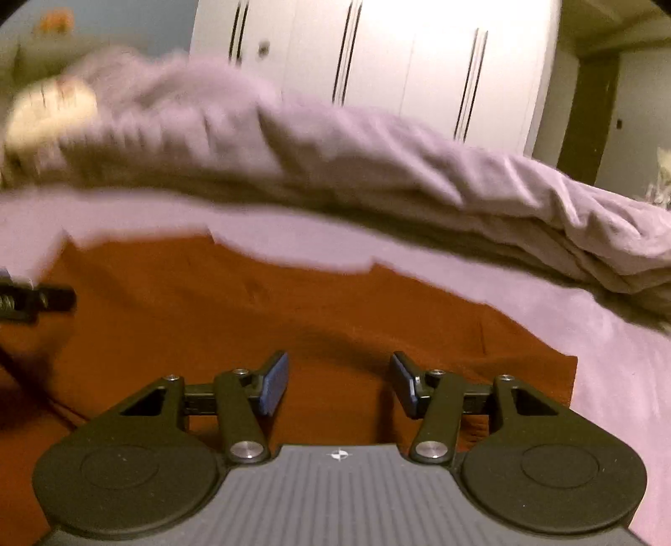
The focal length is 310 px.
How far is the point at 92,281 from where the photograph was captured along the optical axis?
21.4cm

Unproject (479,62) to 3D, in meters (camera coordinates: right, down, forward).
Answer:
(0.877, -1.372, 1.451)

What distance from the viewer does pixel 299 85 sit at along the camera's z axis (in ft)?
5.883

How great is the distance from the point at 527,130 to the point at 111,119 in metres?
2.125

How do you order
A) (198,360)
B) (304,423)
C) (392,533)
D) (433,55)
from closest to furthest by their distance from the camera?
(392,533), (304,423), (198,360), (433,55)

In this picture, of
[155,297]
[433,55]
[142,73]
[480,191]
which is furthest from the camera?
[433,55]

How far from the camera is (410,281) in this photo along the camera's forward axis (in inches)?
11.30

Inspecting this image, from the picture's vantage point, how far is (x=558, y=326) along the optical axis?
271 millimetres

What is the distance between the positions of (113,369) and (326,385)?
0.134 meters

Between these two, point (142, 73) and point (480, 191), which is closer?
point (480, 191)

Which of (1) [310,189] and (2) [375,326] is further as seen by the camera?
(1) [310,189]

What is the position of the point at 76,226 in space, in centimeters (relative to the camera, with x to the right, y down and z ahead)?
(-38.1, -8.2, 32.9)

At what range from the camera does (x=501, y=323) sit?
0.237 meters

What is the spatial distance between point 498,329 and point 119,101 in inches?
34.32

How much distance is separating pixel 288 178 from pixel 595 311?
464 millimetres

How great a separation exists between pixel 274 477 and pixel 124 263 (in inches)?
10.94

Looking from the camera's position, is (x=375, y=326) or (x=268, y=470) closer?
(x=268, y=470)

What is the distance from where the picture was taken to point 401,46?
1.529 metres

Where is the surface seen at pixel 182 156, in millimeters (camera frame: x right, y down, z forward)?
(-245, -197, 417)

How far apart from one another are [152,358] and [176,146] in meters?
0.379

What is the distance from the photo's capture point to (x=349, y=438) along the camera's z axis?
14.8cm

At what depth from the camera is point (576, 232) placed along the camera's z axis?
327 mm

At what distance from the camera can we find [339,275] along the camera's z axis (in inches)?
11.26
